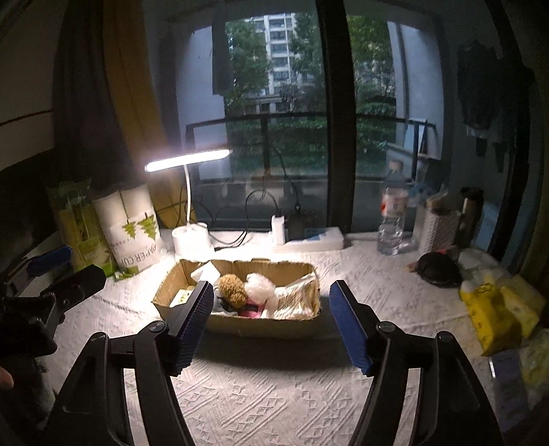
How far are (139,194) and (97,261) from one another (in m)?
0.21

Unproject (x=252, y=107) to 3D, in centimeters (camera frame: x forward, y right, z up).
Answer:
(56.5, -6.3, 33.5)

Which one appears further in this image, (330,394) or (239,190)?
(239,190)

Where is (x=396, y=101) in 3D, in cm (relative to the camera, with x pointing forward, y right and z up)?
(55.7, 40.5, 40.3)

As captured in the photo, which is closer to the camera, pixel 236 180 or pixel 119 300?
pixel 119 300

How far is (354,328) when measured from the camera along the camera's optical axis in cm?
8.3

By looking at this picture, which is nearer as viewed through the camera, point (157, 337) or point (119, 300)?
point (157, 337)

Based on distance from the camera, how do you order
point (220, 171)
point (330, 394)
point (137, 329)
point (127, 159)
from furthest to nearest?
1. point (220, 171)
2. point (127, 159)
3. point (137, 329)
4. point (330, 394)

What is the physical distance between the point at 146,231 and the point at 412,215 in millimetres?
683

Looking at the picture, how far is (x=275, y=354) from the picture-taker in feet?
0.92

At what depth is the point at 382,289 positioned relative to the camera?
14.92 inches

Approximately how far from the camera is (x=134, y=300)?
371mm

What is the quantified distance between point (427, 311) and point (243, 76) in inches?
28.60

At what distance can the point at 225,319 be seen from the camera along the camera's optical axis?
277 millimetres

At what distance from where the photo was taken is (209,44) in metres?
0.47

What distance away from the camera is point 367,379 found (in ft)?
0.72

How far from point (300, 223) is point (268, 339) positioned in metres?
0.28

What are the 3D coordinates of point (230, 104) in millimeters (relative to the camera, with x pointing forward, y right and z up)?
(564, -128, 348)

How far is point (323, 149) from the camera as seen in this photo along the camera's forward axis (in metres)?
0.60

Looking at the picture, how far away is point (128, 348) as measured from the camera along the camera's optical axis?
0.06 m

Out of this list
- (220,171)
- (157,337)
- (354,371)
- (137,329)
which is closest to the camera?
(157,337)

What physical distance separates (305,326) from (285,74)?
61.3 cm

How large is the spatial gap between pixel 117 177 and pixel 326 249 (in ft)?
1.92
